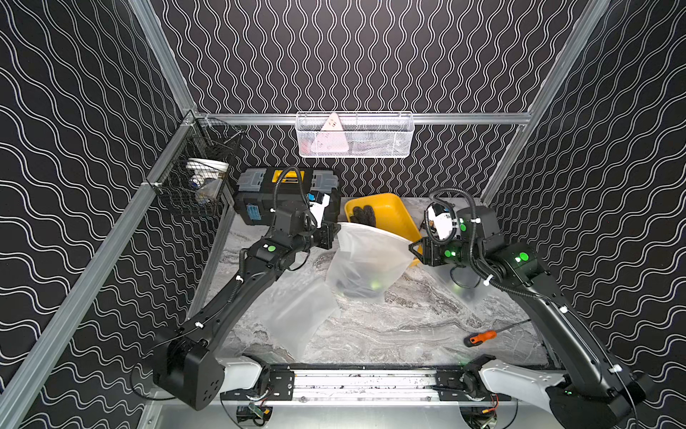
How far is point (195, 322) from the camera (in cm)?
43.1
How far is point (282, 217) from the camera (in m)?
0.571
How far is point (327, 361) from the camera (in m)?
0.809
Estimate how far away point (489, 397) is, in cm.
74.0
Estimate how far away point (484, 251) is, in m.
0.501
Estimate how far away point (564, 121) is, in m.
0.822
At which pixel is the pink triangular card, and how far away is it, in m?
(331, 138), 0.880 m
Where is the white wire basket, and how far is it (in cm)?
(323, 134), 91.7 cm
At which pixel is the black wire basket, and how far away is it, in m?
(195, 174), 0.882 m
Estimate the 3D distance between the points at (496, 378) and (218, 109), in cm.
114.8
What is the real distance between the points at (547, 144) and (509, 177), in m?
0.223
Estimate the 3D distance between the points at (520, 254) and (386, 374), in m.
0.542
